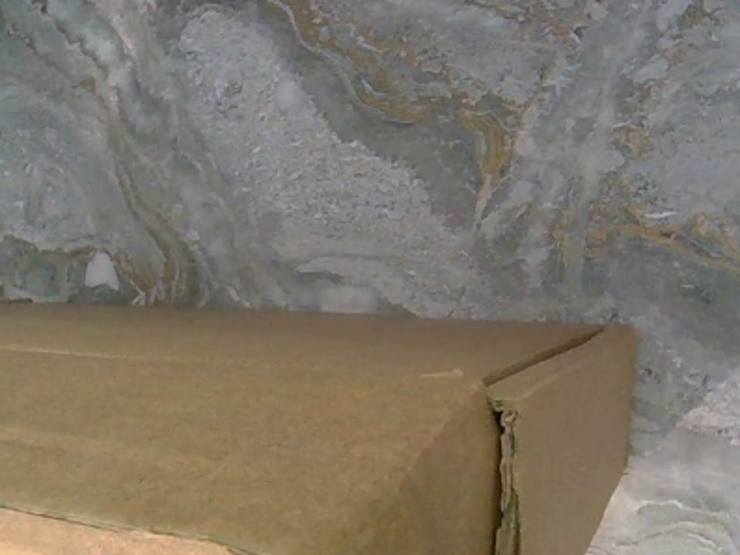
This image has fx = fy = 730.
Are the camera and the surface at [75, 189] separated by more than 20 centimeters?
yep
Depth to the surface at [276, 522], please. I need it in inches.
3 inches
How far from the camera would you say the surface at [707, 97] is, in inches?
9 inches
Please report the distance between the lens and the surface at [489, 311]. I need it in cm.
27 centimeters
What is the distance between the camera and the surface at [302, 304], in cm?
31 centimeters
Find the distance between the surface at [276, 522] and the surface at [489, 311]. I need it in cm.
20 centimeters
